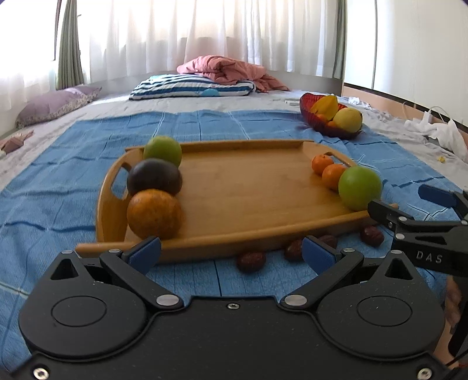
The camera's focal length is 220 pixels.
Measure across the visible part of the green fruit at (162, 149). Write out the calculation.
Real span ~ 5.6 cm
Opposite edges: (145, 145), (182, 154)
Span in the image = sqrt((182 - 145)**2 + (154 - 145)**2) = 38 px
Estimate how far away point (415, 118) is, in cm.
85.3
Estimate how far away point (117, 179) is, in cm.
29.6
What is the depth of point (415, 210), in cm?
25.0
